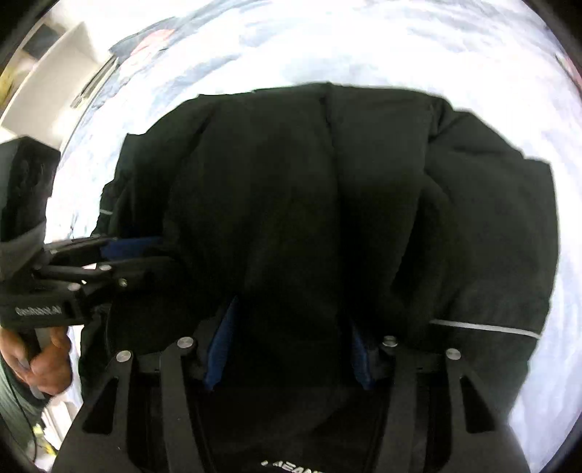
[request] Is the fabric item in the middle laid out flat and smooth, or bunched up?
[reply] It is bunched up, with raised folds and creases.
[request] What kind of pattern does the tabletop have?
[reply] Marble-like grey veining
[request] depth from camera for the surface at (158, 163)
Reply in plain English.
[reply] That's 14.1cm.
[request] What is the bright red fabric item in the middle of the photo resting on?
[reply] The fabric is black; it's on a pale surface.
